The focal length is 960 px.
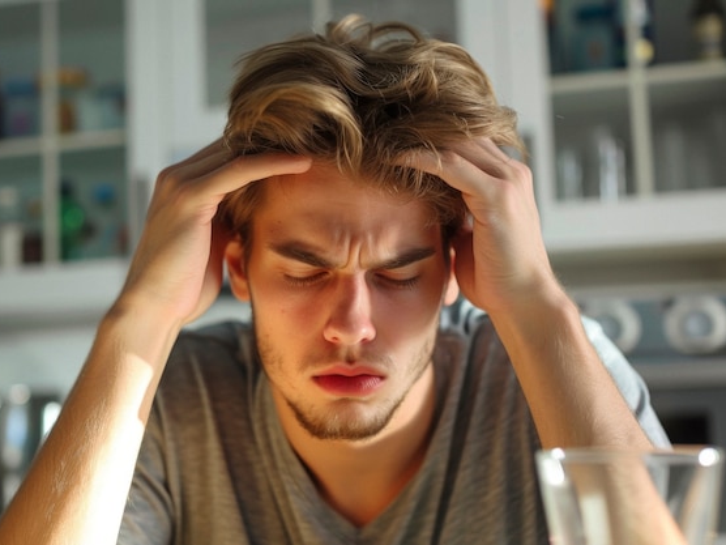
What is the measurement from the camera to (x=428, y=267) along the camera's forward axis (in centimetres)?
106

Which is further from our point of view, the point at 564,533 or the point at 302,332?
the point at 302,332

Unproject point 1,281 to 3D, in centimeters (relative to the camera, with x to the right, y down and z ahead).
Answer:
(-91, 2, 240)

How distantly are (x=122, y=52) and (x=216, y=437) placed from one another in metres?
1.53

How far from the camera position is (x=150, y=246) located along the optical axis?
1.11 metres

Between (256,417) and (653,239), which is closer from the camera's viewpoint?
(256,417)

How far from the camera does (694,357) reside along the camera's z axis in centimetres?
204

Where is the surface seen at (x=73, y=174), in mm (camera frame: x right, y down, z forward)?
(-754, -255, 2488)

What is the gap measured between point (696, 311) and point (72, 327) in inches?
64.8

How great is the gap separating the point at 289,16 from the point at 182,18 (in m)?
0.26

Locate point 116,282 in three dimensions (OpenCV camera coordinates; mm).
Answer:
(-599, 25, 2324)

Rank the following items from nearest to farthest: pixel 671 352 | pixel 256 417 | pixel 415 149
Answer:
pixel 415 149 → pixel 256 417 → pixel 671 352

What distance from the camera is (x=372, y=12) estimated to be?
7.51ft

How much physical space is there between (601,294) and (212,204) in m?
1.40

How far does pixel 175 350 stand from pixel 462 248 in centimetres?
41

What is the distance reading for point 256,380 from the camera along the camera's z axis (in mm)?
1229

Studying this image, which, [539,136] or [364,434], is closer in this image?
[364,434]

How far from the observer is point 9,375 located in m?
2.71

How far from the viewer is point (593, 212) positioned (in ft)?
7.05

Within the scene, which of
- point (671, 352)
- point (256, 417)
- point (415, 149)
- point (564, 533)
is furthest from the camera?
point (671, 352)

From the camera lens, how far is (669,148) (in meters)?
2.20

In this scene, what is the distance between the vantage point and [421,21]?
7.29 feet

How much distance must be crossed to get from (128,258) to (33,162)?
1.42ft
